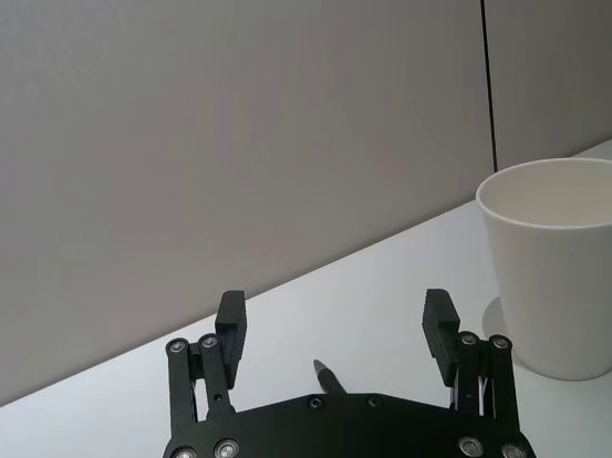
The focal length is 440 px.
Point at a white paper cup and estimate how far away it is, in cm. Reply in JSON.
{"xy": [570, 268], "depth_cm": 21.1}
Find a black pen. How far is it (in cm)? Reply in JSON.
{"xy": [327, 374], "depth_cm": 30.3}
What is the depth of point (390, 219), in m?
0.465
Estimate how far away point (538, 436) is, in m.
0.233
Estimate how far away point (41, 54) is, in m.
0.300
